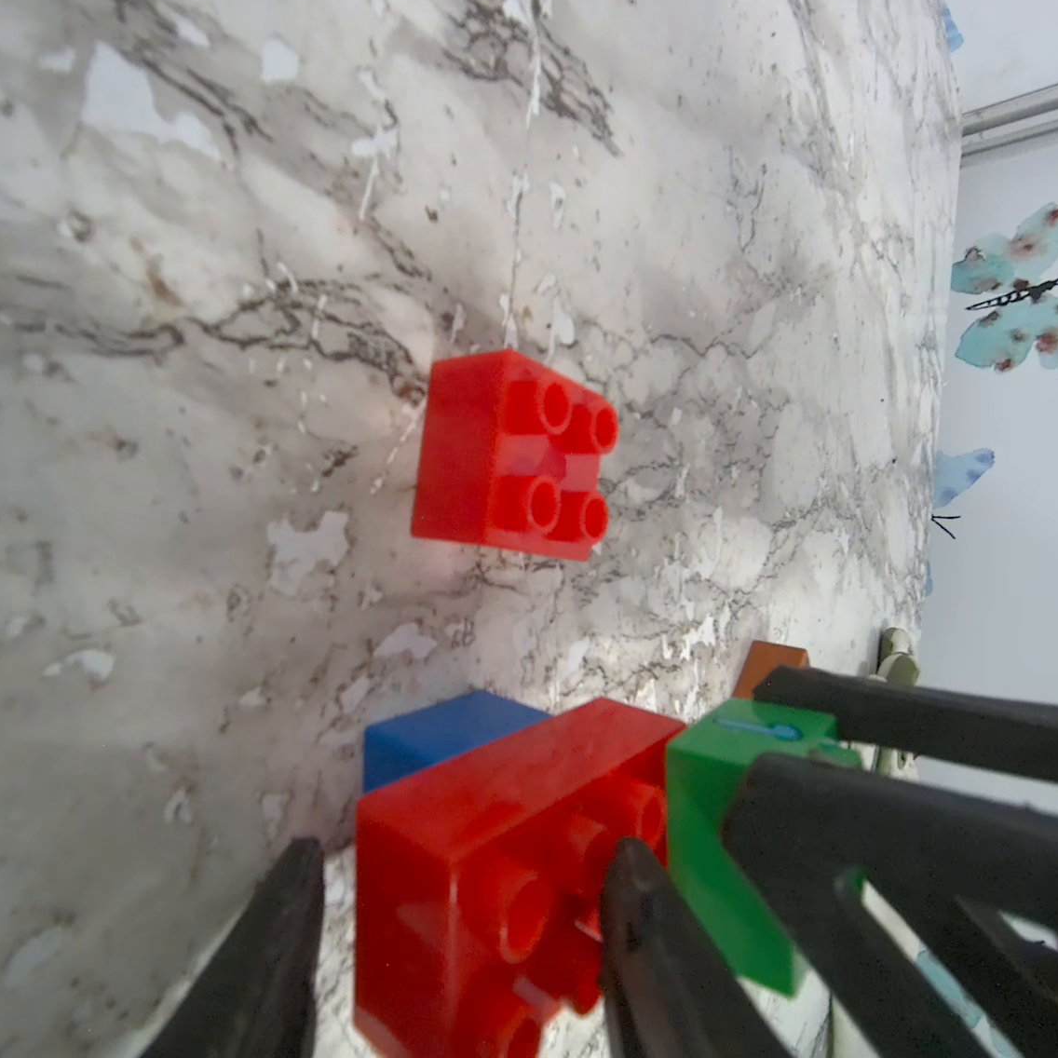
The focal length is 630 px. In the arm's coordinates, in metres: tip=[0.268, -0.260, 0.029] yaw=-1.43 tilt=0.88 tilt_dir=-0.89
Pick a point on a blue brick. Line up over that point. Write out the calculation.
Blue brick: pixel (416, 741)
Where the gripper would land: (453, 865)
Error right in the picture ≈ 0.000 m
Error up in the picture ≈ 0.016 m
Picture right, in the arm's axes = (cos(yaw), sin(yaw)) = (cos(-1.43), sin(-1.43)) = (0.140, -0.990)
Picture up, in the arm's axes = (-sin(yaw), cos(yaw)) = (0.990, 0.140)
Move = error right × picture right + error up × picture up = 0.000 × (0.140, -0.990) + 0.016 × (0.990, 0.140) = (0.016, 0.002) m
Goal = tip + move = (0.268, -0.260) + (0.016, 0.002) = (0.284, -0.258) m
Length of the move = √(0.016² + 0.002²) = 0.016 m
Already lined up (within 0.02 m)? 0.016 < 0.02, so yes
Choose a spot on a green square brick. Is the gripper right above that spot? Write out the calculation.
Green square brick: pixel (714, 761)
Where the gripper would land: (453, 865)
Error right in the picture ≈ 0.026 m
Error up in the picture ≈ 0.015 m
Picture right, in the arm's axes = (cos(yaw), sin(yaw)) = (cos(-1.43), sin(-1.43)) = (0.140, -0.990)
Picture up, in the arm's axes = (-sin(yaw), cos(yaw)) = (0.990, 0.140)
Move = error right × picture right + error up × picture up = 0.026 × (0.140, -0.990) + 0.015 × (0.990, 0.140) = (0.018, -0.024) m
Goal = tip + move = (0.268, -0.260) + (0.018, -0.024) = (0.286, -0.284) m
Length of the move = √(0.018² + (-0.024)²) = 0.030 m
Lined up (within 0.02 m)? 0.030 ≥ 0.02, so no
